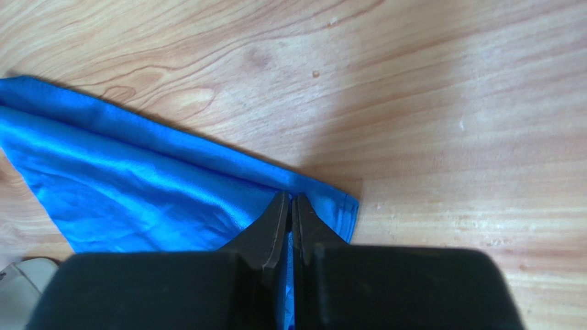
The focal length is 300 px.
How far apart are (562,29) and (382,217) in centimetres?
9.7

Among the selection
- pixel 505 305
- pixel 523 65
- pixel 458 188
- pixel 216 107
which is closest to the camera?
pixel 505 305

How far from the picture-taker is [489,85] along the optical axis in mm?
99

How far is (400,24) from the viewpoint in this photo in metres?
0.099

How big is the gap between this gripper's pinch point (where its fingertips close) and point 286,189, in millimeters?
6

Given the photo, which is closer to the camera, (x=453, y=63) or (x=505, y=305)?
(x=505, y=305)

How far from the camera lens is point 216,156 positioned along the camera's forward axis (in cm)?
16.1

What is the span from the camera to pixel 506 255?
0.441ft

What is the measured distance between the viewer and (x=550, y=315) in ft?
0.474

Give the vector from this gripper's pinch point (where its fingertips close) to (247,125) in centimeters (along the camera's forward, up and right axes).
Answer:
(-0.4, 3.6, -2.0)

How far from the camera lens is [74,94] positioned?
0.577 ft

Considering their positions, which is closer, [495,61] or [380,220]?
[495,61]

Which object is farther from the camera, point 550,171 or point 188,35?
point 188,35

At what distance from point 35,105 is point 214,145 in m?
0.129

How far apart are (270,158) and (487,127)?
0.095 m

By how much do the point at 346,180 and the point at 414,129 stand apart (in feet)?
0.133

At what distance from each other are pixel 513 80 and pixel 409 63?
33mm

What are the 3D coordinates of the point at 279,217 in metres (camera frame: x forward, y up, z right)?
(0.107, -0.019, -0.004)

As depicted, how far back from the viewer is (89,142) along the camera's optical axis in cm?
18.1

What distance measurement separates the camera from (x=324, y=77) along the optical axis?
0.118 metres

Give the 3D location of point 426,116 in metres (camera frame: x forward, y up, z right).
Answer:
(0.112, 0.018, 0.052)

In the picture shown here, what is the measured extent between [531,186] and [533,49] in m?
0.053

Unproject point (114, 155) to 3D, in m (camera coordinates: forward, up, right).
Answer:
(0.178, 0.005, -0.106)

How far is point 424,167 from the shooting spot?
0.124m

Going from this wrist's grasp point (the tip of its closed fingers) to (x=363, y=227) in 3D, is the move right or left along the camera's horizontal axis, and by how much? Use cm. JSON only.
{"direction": "right", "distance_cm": 4.0}

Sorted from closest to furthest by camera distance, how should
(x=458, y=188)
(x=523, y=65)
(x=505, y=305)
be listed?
(x=505, y=305)
(x=523, y=65)
(x=458, y=188)

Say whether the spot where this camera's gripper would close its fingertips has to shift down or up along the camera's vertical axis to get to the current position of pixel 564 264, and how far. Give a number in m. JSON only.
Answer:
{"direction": "down", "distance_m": 0.026}
